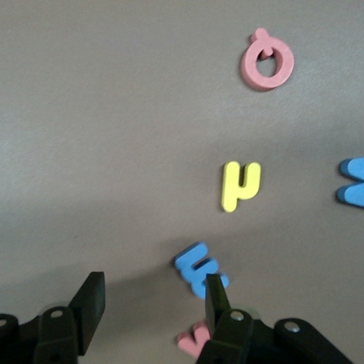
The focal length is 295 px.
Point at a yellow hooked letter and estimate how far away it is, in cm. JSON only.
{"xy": [240, 184], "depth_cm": 20.5}
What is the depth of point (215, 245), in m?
0.208
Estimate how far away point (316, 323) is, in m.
0.217
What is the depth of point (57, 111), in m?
0.195
